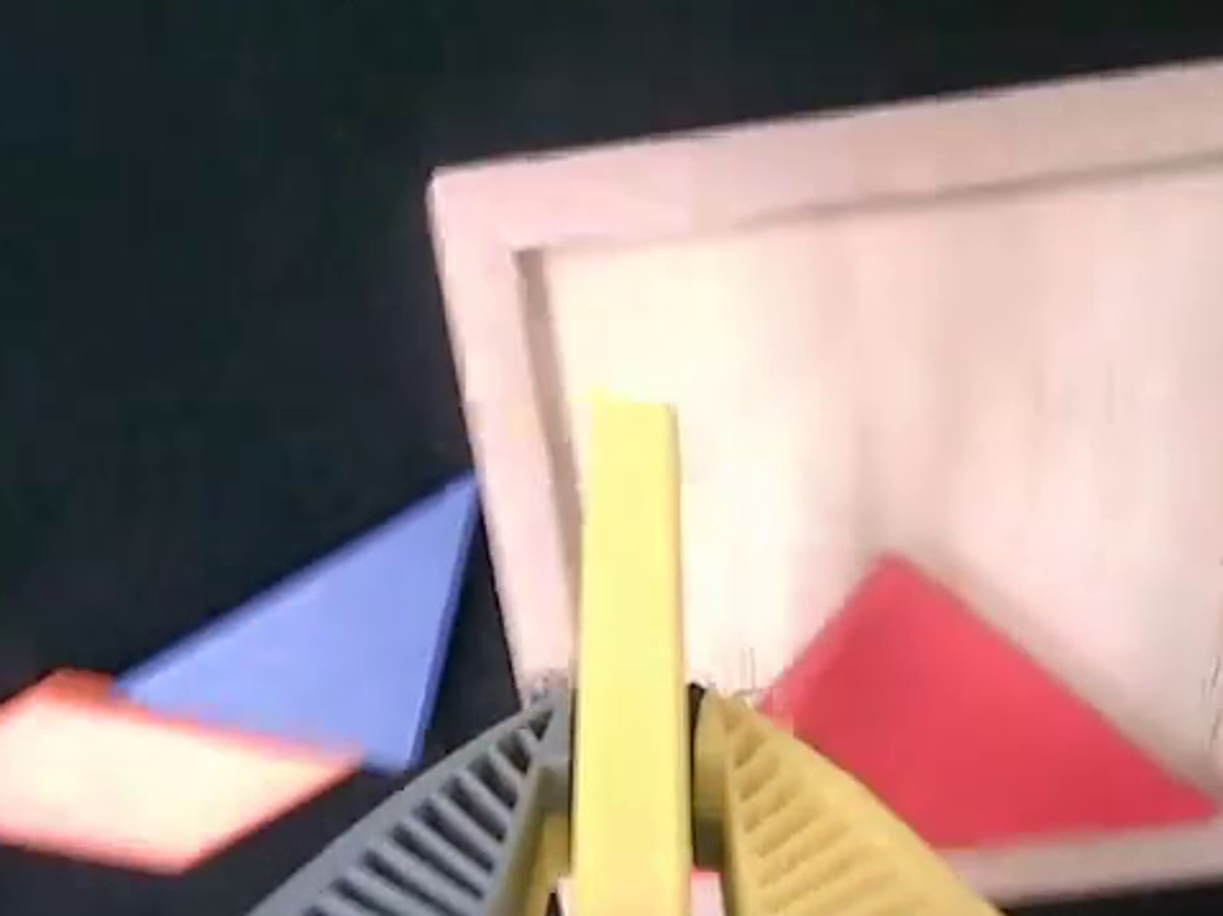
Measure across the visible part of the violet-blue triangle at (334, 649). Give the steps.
Real span ~ 3.4 cm
Opposite edges: (292, 577), (403, 767)
Span in pixels = sqrt((403 - 292)**2 + (767 - 577)**2) = 220 px
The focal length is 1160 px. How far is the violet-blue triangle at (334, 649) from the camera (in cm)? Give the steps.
Depth = focal length * real span / span in pixels = 1160 * 3.4 / 220 = 17.9 cm
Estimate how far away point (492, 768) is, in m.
0.111
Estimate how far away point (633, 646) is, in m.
0.115
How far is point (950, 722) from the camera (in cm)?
17.7
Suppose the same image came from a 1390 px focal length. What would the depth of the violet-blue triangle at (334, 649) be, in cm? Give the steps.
Depth = focal length * real span / span in pixels = 1390 * 3.4 / 220 = 21.5 cm
